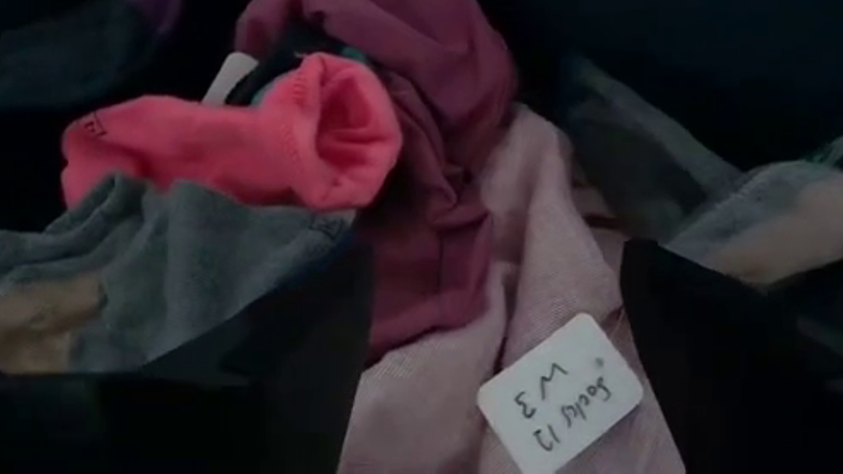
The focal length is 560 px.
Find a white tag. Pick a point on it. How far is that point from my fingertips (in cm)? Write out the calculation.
Where the fingertips would meet: pixel (496, 263), depth: about 10.9 cm
White tag: pixel (564, 397), depth: about 18.0 cm
Forward = object depth - fingertip depth = 18.0 - 10.9 = 7.1 cm
Right of the fingertips: about 2.9 cm
Down from the fingertips: about 5.6 cm
Total distance = sqrt(forward^2 + right^2 + down^2) = sqrt(7.1^2 + 2.9^2 + 5.6^2) = 9.5 cm
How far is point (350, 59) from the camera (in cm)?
20.9
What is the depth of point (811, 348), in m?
0.06
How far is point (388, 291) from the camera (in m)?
0.19
